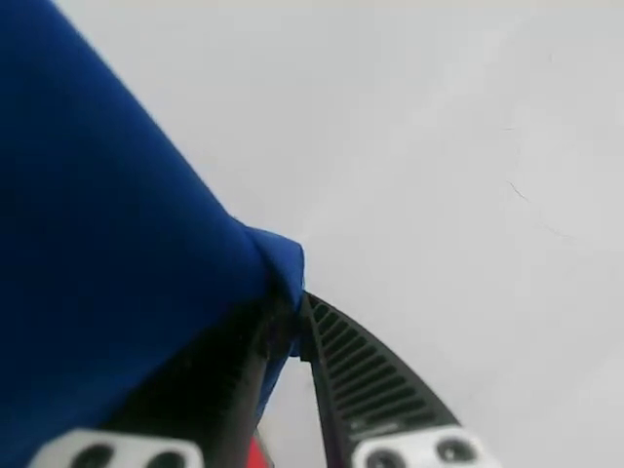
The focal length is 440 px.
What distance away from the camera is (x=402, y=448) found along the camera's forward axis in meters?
0.074

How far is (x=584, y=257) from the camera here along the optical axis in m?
0.341

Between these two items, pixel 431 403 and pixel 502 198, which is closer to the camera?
pixel 431 403

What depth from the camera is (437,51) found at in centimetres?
39.0

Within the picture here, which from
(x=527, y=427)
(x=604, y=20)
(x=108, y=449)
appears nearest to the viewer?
(x=108, y=449)

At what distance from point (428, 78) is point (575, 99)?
121 mm

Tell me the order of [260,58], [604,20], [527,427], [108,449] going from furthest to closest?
[260,58] → [527,427] → [604,20] → [108,449]

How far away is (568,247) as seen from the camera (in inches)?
13.64

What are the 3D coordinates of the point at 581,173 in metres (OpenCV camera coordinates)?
(0.198, -0.047, 0.338)

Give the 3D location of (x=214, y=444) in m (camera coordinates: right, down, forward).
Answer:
(-0.019, 0.037, 0.079)

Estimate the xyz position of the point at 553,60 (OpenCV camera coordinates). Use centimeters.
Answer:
(17.8, -13.4, 33.9)

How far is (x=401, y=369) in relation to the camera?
0.322ft

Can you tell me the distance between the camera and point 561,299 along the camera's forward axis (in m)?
0.352

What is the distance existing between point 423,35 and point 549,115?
13.1 cm

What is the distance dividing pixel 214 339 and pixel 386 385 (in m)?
0.043

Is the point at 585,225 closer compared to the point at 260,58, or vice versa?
the point at 585,225

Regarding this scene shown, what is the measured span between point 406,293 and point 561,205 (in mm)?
155

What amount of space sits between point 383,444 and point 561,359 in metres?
0.338

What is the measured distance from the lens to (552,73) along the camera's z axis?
34.1cm

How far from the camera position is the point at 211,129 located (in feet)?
1.798

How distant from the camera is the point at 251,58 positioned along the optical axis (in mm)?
503

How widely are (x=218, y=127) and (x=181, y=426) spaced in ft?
1.640

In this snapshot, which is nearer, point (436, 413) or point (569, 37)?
point (436, 413)
